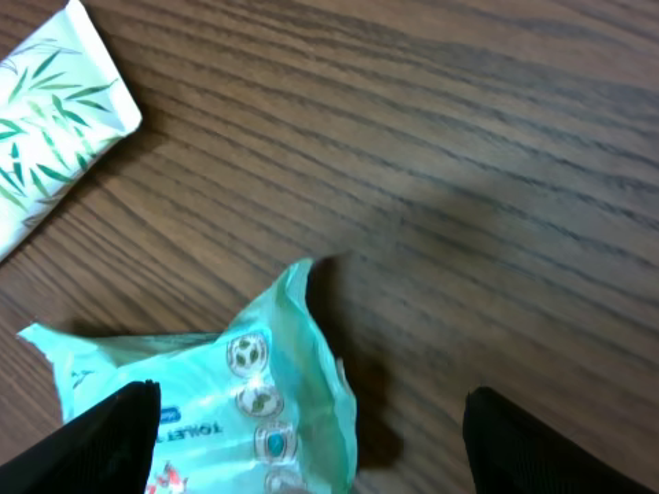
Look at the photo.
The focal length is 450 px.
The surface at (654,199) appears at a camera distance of 13cm.
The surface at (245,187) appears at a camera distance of 16cm.
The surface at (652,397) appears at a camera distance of 13cm.
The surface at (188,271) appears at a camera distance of 17cm.
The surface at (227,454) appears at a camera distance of 13cm.
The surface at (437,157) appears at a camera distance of 15cm.
